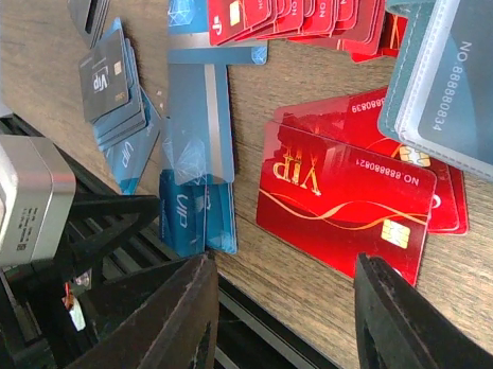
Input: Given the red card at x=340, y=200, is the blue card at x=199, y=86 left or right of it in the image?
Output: left
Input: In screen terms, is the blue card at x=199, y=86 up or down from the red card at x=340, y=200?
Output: up
